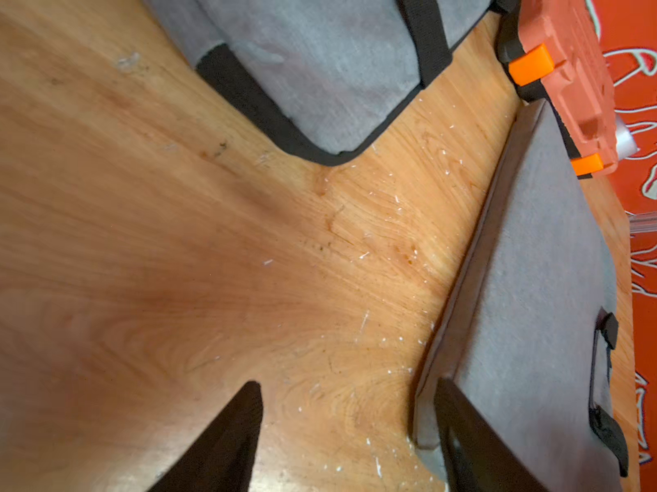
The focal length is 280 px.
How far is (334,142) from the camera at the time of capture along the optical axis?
0.155m

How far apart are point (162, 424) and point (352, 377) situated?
0.325ft

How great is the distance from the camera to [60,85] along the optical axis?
113 millimetres

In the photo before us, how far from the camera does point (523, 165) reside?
0.926 feet

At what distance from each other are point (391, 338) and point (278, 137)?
0.470ft

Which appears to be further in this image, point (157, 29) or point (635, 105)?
point (635, 105)

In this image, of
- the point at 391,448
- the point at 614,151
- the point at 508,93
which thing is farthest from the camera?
the point at 614,151

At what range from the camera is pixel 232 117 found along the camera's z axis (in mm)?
147

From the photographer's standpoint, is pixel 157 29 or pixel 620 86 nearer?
pixel 157 29

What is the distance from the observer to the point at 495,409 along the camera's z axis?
0.653ft

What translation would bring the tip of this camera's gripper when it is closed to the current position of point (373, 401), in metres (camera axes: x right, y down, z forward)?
(0.024, 0.046, 0.084)

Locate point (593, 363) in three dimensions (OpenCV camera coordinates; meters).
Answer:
(0.321, 0.133, 0.318)

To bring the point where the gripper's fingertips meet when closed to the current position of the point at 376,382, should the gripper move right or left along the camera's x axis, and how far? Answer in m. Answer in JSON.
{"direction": "right", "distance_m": 0.027}

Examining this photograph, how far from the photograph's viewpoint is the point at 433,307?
21.8cm

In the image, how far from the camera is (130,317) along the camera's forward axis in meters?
0.119

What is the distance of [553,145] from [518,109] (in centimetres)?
6.4

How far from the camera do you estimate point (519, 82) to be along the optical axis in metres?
0.338

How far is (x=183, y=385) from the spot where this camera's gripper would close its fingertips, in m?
0.076

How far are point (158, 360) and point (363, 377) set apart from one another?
11.4cm

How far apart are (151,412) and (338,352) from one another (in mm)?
93

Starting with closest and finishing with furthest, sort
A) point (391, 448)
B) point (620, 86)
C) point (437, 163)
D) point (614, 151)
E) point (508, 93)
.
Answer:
point (391, 448), point (437, 163), point (508, 93), point (614, 151), point (620, 86)

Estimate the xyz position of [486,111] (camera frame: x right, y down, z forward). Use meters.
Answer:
(0.180, -0.144, 0.301)

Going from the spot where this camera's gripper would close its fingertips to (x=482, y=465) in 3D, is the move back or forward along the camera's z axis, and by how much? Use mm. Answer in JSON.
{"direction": "back", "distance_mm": 32}

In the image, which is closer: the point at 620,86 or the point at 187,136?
the point at 187,136

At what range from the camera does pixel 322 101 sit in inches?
5.74

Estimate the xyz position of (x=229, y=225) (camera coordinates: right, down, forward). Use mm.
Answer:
(-50, -10, 142)

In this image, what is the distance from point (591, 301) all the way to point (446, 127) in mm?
303
